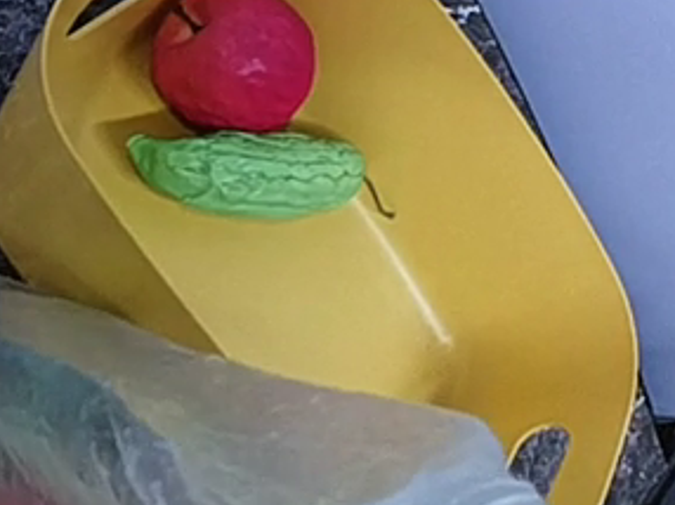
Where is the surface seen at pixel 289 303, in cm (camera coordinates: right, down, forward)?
(-2.4, 2.6, 41.0)

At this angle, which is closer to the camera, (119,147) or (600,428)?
(119,147)

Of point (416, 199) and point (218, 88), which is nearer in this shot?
point (218, 88)

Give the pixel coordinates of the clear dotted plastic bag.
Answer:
(272, 501)

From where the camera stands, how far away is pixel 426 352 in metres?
0.467

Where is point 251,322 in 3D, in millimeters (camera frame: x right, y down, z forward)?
(-42, 34, 392)

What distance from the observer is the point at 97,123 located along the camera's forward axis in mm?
362

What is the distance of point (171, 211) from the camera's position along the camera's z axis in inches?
14.83

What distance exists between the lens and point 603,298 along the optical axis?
0.413 m

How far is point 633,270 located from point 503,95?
14.51 inches

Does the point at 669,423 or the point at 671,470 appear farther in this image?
the point at 669,423

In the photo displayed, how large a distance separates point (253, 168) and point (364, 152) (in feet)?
0.299

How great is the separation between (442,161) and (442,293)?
0.279ft

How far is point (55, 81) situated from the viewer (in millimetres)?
339

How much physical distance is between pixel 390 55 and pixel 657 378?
461mm

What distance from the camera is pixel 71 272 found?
0.882 ft

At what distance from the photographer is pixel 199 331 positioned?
238mm

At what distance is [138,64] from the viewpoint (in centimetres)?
38.1
